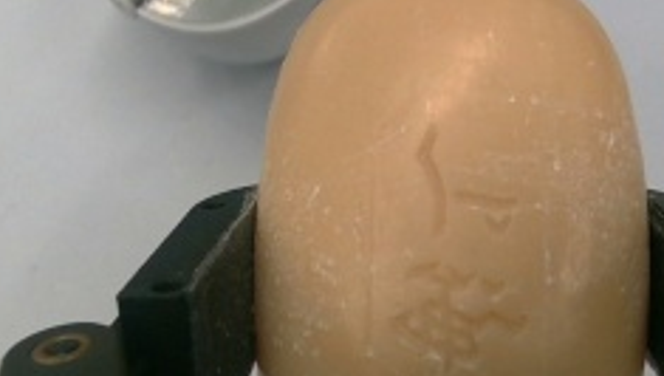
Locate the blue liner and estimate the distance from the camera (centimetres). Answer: I don't see a blue liner.
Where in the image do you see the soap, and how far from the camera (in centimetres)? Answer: [450, 258], 8 cm
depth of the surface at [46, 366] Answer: Roughly 7 cm.
